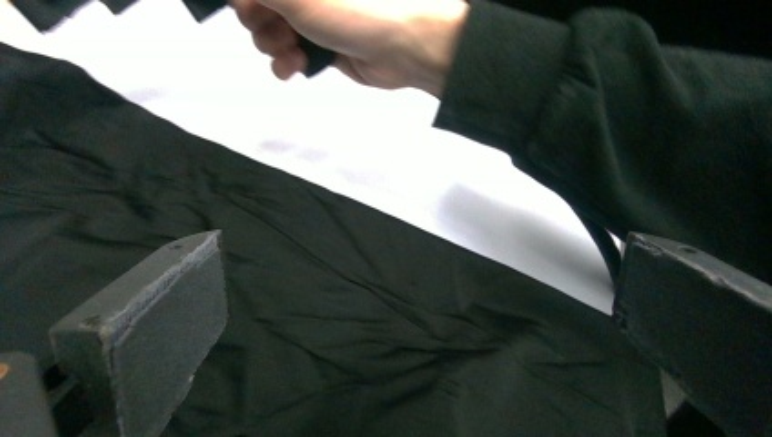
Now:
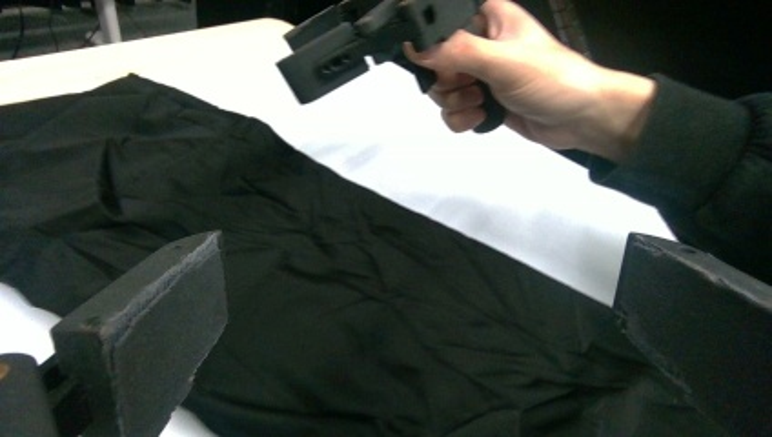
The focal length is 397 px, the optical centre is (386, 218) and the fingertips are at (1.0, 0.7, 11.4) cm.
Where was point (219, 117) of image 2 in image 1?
[10, 58]
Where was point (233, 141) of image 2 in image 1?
[27, 86]
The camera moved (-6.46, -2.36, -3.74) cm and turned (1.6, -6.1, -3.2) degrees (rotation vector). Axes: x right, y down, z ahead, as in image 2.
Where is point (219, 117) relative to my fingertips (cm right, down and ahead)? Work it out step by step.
In image 1: (10, 58)
Lens distortion: small
With the camera's turn undone = (10, 58) rotated by (-1.6, 6.1, 3.2) degrees = (94, 66)
Parallax in x = 94 - 219 = -125 px
Pixels from centre = 94 - 386 = -292 px
Depth = (focal length × move right - pixels from centre × move ahead) / parallax = (397 × (-6.46) - (-292) × (-3.74)) / (-125) = (-2564.62 - 1092.08) / (-125) = -3656.7 / (-125) = 29.3 cm
Right of the camera = (x - centre x) × depth / focal length = (219 - 386) × 29.3 / 397 = -12.3 cm
Down from the camera = (y - centre y) × depth / focal length = (117 - 218) × 29.3 / 397 = -7.5 cm
Offset = (right, down, depth) - fingertips = (-12.3, -7.5, 29.3) - (1.0, 0.7, 11.4) = (-13.3, -8.2, 17.9) cm
Between the fingers? no
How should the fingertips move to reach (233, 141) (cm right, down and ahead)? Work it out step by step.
In image 1: (27, 86)
Lens distortion: small
With the camera's turn undone = (27, 86) rotated by (-1.6, 6.1, 3.2) degrees = (107, 92)
Parallax in x = 107 - 233 = -126 px
Pixels from centre = 107 - 386 = -279 px
Depth = (focal length × move right - pixels from centre × move ahead) / parallax = (397 × (-6.46) - (-279) × (-3.74)) / (-126) = (-2564.62 - 1043.46) / (-126) = -3608.08 / (-126) = 28.6 cm
Right of the camera = (x - centre x) × depth / focal length = (233 - 386) × 28.6 / 397 = -11.0 cm
Down from the camera = (y - centre y) × depth / focal length = (141 - 218) × 28.6 / 397 = -5.5 cm
Offset = (right, down, depth) - fingertips = (-11.0, -5.5, 28.6) - (1.0, 0.7, 11.4) = (-12.0, -6.2, 17.2) cm
Between the fingers? no
